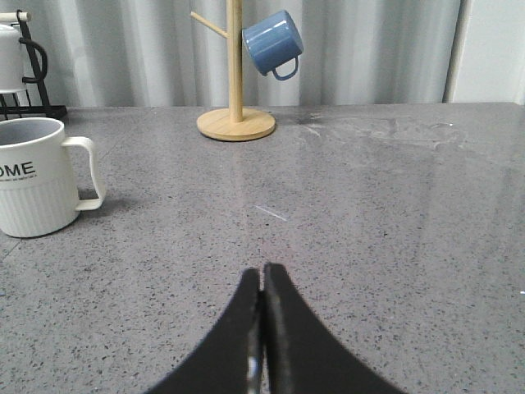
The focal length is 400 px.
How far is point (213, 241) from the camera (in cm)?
38.2
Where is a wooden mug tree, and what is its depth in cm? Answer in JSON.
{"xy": [235, 122], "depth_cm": 64.9}
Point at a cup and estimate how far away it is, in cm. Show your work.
Location: (41, 203)
Edge pixels: (52, 119), (52, 231)
Apparent span = 231 - 119 = 112 px
Physical span: about 11.1 cm
Distance = focal length * physical span / apparent span = 400 * 11.1 / 112 = 39.6 cm
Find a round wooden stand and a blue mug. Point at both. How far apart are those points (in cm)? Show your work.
Round wooden stand: pixel (214, 123), depth: about 64.7 cm
Blue mug: pixel (272, 41), depth: about 56.3 cm
Difference across the image: about 13.5 cm
Depth difference = 64.7 - 56.3 = 8.4 cm
Straight-line distance = sqrt(difference across the image^2 + depth difference^2) = sqrt(13.5^2 + 8.4^2) = 15.9 cm
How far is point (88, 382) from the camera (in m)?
0.25
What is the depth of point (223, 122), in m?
0.65
